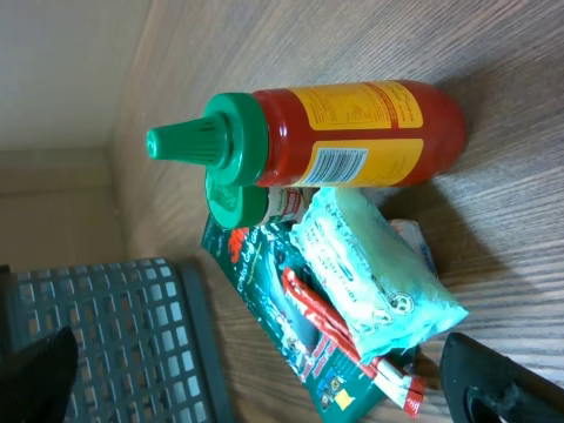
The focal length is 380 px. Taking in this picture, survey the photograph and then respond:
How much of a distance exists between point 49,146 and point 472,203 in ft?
3.215

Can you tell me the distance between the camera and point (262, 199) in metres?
0.298

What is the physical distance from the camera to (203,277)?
0.573 metres

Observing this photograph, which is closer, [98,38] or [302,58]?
[302,58]

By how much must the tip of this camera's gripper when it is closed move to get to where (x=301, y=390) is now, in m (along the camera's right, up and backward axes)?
(0.026, -0.156, -0.312)

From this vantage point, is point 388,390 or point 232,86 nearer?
point 388,390

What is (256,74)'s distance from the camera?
395 mm

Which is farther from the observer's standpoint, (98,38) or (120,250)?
(120,250)

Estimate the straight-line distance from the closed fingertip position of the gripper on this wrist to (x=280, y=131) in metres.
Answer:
0.092

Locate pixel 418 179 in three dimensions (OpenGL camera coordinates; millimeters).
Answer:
(78, 19, -223)

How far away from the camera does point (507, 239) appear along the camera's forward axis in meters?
0.222

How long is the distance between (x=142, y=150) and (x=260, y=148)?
0.646 m

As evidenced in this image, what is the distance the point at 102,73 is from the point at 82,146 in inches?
12.06

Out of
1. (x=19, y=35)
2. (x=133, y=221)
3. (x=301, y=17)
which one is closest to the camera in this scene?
(x=301, y=17)

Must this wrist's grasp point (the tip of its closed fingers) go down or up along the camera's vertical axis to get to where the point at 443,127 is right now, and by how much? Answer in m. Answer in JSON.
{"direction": "up", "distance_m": 0.080}

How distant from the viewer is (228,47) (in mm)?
430

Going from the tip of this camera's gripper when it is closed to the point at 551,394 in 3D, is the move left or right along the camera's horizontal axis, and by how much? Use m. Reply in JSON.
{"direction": "right", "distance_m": 0.051}

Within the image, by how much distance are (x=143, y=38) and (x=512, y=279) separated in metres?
0.661

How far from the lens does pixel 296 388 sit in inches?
16.23

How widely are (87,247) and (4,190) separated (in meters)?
0.233

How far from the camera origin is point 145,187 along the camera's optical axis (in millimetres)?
759

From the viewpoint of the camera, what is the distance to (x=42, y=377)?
3.04 inches

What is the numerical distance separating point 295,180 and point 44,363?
0.121m

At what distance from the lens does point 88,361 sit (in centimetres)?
45.1

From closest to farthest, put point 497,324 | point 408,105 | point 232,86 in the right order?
1. point 408,105
2. point 497,324
3. point 232,86

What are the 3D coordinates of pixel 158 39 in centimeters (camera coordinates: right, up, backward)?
(-19.9, 27.6, -59.5)

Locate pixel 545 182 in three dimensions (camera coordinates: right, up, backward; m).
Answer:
(0.135, 0.015, -0.203)
